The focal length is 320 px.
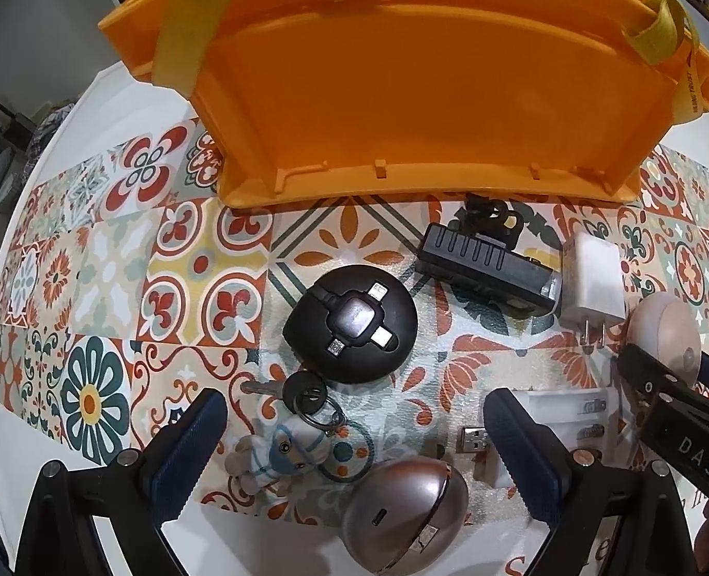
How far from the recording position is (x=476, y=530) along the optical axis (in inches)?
4.69

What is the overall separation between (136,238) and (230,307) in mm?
110

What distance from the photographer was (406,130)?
0.143 meters

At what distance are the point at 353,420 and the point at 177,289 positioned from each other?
0.133 m

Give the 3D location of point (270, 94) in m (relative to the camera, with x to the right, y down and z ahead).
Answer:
(-0.035, -0.081, 0.112)

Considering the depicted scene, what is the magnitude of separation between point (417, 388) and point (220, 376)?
10.5cm

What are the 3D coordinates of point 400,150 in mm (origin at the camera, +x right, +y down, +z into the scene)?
(24, -74, 159)

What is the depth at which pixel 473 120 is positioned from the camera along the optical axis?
0.432 feet

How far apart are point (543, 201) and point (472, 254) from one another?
8.9cm

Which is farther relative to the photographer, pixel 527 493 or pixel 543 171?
pixel 543 171

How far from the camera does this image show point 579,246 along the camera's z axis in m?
0.141

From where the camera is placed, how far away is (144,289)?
0.180 meters

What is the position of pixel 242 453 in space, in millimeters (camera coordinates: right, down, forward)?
(-53, 77, 129)

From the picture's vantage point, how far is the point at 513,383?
14.3cm

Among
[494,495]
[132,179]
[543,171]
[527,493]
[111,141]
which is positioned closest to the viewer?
[527,493]

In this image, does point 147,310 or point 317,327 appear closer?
point 317,327

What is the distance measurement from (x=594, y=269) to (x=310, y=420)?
0.163 meters

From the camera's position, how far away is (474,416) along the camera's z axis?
14.0 centimetres

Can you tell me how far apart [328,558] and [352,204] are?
201 millimetres

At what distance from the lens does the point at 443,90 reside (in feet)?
0.373

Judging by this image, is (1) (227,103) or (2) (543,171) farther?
(2) (543,171)

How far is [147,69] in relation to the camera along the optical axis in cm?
7.7

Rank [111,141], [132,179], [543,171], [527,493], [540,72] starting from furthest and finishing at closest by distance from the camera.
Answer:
[111,141], [132,179], [543,171], [540,72], [527,493]
